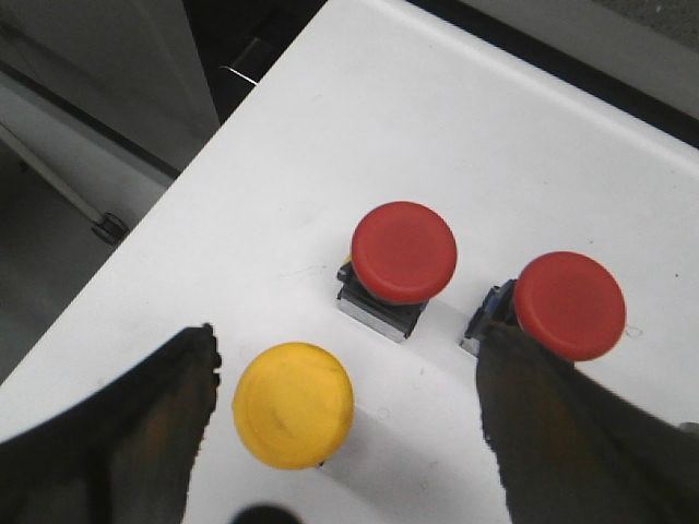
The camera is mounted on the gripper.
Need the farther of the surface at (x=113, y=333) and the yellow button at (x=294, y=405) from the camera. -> the surface at (x=113, y=333)
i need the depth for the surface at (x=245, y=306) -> roughly 10.0 inches
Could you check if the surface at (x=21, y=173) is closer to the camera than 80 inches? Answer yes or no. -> yes
